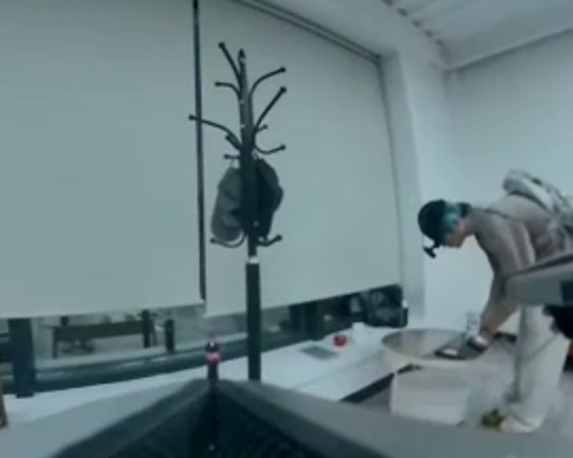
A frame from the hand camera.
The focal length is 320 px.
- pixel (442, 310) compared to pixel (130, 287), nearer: Pixel (130, 287).
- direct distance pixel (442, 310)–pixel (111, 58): 9.6 ft.
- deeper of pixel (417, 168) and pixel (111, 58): Pixel (417, 168).
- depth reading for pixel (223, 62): 5.3 ft.
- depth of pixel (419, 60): 9.0 ft.
